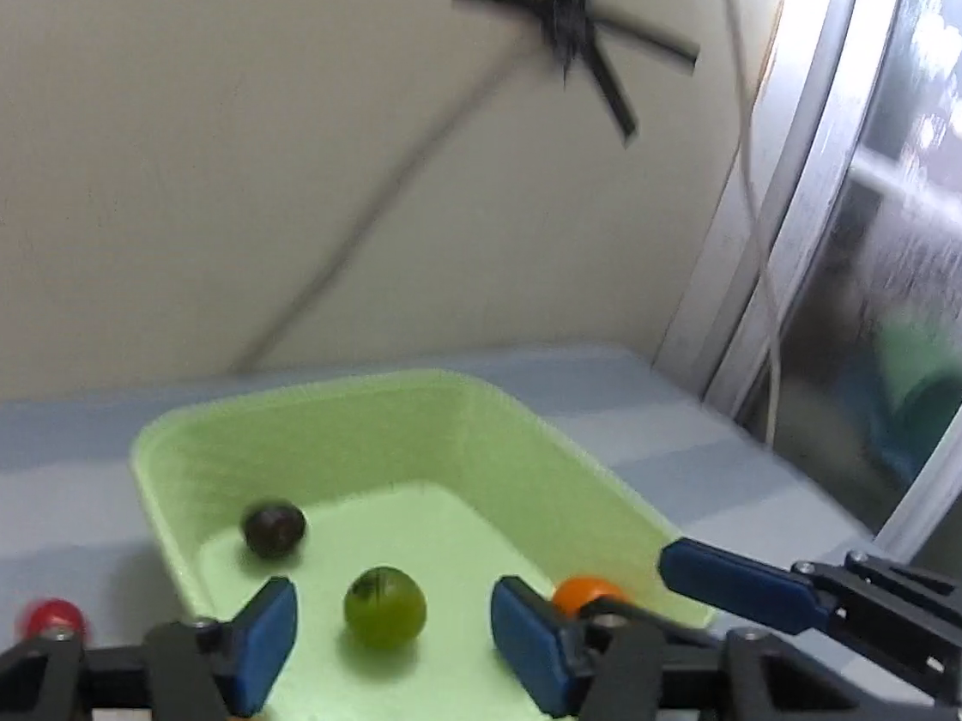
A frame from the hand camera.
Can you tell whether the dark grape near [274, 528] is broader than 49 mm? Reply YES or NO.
NO
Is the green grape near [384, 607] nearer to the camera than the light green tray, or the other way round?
The green grape
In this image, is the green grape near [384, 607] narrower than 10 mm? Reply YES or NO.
NO
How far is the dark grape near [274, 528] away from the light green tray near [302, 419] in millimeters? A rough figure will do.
48 mm
